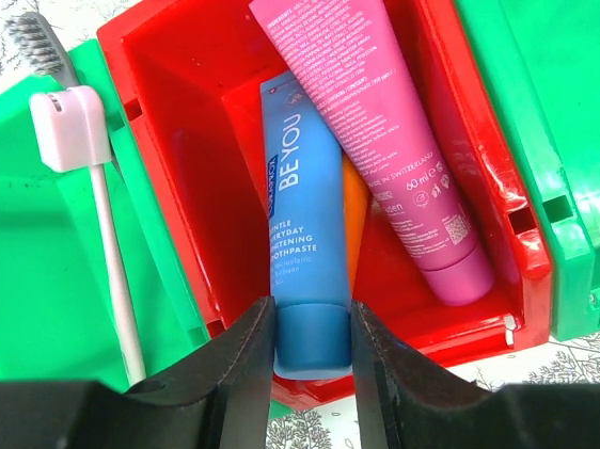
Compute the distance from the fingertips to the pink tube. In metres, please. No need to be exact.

approximately 0.10 m

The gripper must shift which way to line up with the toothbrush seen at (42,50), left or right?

left

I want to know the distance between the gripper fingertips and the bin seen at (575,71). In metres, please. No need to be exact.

approximately 0.16 m

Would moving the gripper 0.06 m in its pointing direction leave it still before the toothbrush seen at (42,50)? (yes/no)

yes

